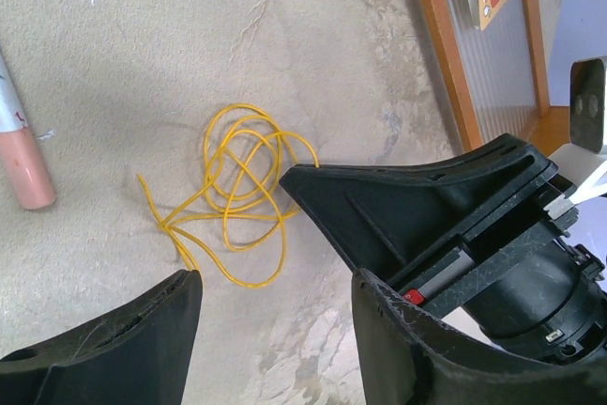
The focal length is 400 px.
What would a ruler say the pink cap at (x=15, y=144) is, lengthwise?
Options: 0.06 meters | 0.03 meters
0.03 meters
